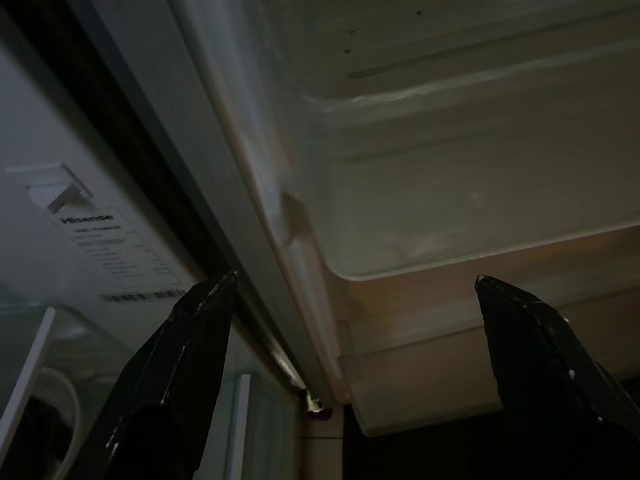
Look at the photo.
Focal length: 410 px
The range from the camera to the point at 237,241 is 27 centimetres.
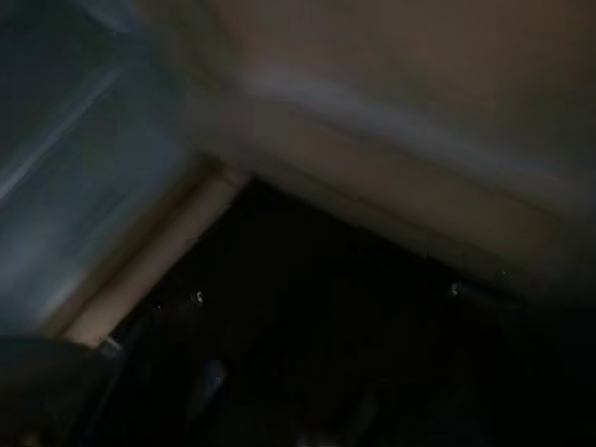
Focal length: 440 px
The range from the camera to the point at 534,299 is 18 centimetres.
